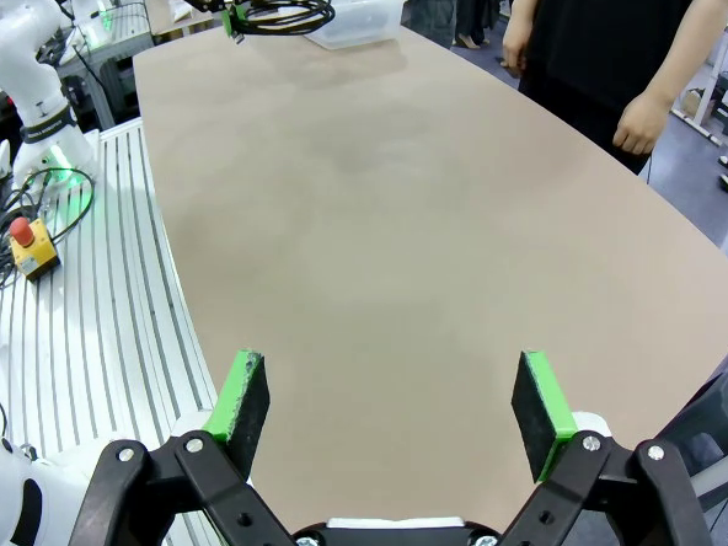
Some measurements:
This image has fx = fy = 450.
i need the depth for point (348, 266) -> 17.4 inches
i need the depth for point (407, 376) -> 14.2 inches
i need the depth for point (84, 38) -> 60.4 inches
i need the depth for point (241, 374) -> 4.6 inches
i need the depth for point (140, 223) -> 27.9 inches
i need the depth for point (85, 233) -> 27.7 inches
